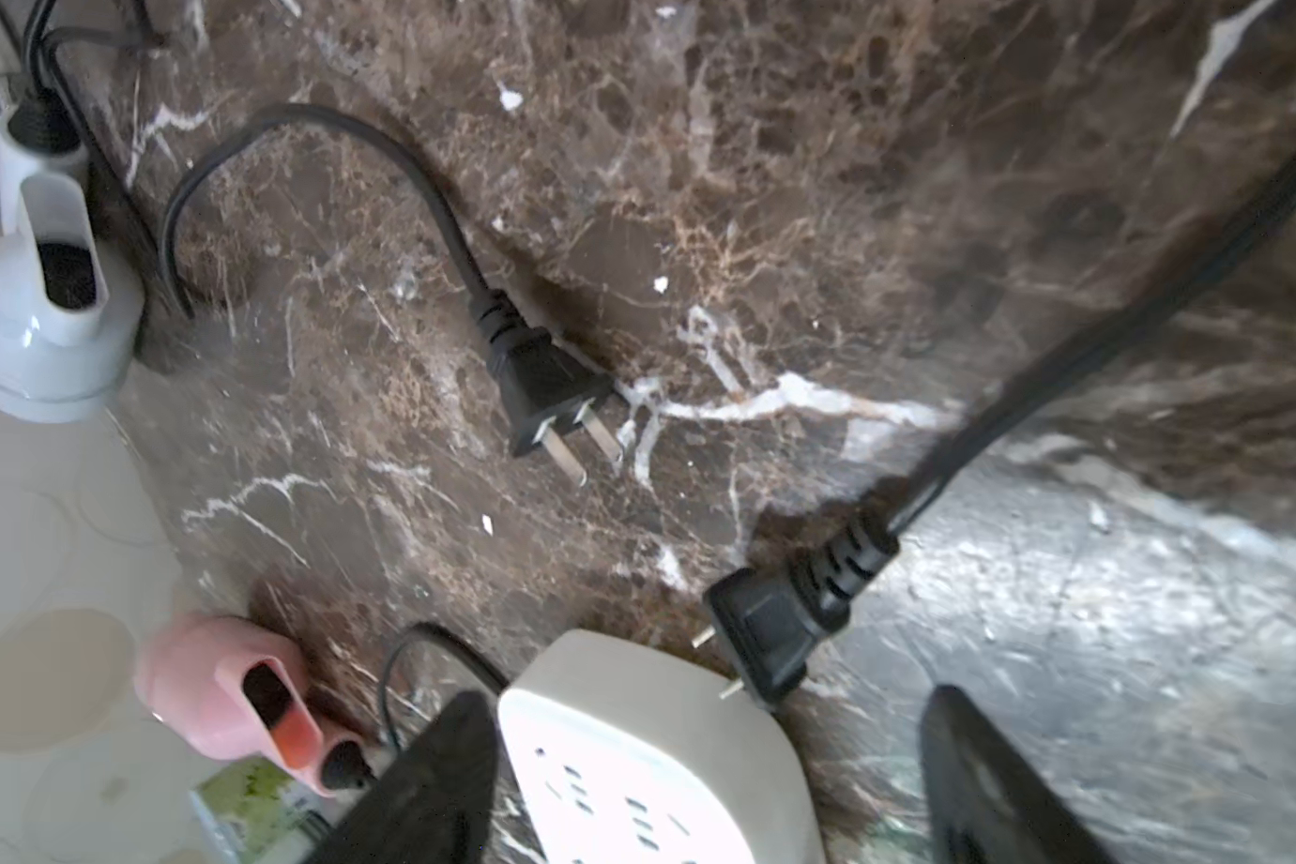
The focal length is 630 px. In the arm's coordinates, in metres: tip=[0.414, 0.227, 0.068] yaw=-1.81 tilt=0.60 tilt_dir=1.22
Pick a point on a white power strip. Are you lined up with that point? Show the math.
White power strip: pixel (658, 772)
Going straight down, the gripper lands at: (832, 553)
Error right in the image ≈ -0.032 m
Error up in the image ≈ -0.066 m
Image right, in the arm's axes = (cos(yaw), sin(yaw)) = (cos(-1.81), sin(-1.81)) = (-0.237, -0.972)
Image up, in the arm's axes = (-sin(yaw), cos(yaw)) = (0.972, -0.237)
Move = error right × image right + error up × image up = -0.032 × (-0.237, -0.972) + (-0.066) × (0.972, -0.237) = (-0.057, 0.047) m
Goal = tip + move = (0.414, 0.227) + (-0.057, 0.047) = (0.357, 0.274) m
Length of the move = √((-0.057)² + 0.047²) = 0.074 m
Lined up (within 0.02 m)? 0.074 ≥ 0.02, so no
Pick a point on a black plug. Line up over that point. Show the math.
Black plug: pixel (552, 389)
Going straight down, the gripper lands at: (832, 553)
Error right in the image ≈ -0.070 m
Error up in the image ≈ 0.019 m
Image right, in the arm's axes = (cos(yaw), sin(yaw)) = (cos(-1.81), sin(-1.81)) = (-0.237, -0.972)
Image up, in the arm's axes = (-sin(yaw), cos(yaw)) = (0.972, -0.237)
Move = error right × image right + error up × image up = -0.070 × (-0.237, -0.972) + 0.019 × (0.972, -0.237) = (0.035, 0.064) m
Goal = tip + move = (0.414, 0.227) + (0.035, 0.064) = (0.449, 0.291) m
Length of the move = √(0.035² + 0.064²) = 0.073 m
Lined up before moving (within 0.02 m)? 0.073 ≥ 0.02, so no
